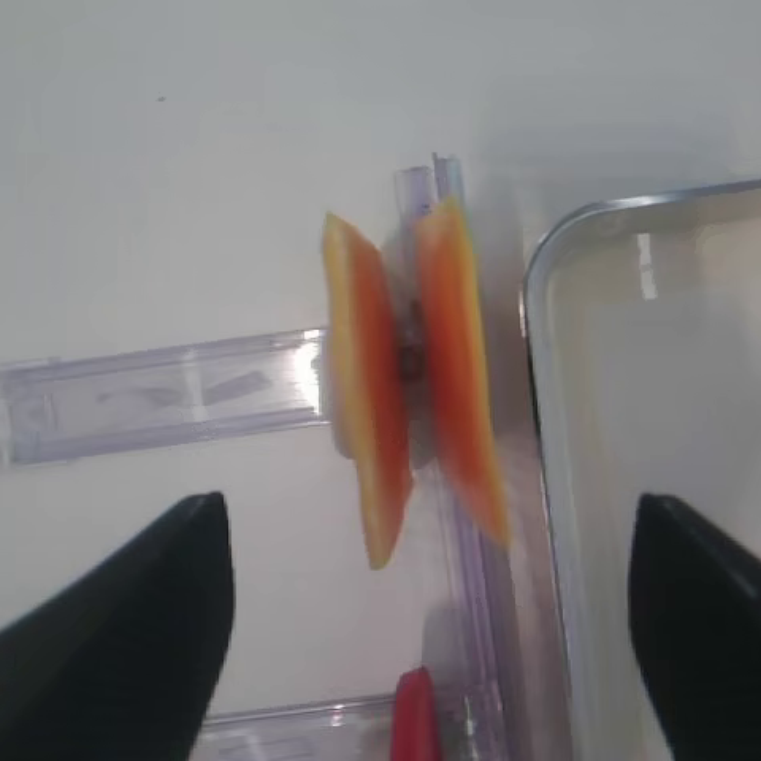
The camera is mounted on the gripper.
| the thin pale orange cheese slice at (363, 328) offset from fingertips | left: 0.01 metres, up: 0.01 metres, forward: 0.07 metres |
| lateral correction for the white tray at (730, 344) | right |
| fingertip plane to the white tray at (730, 344) | 0.14 metres |
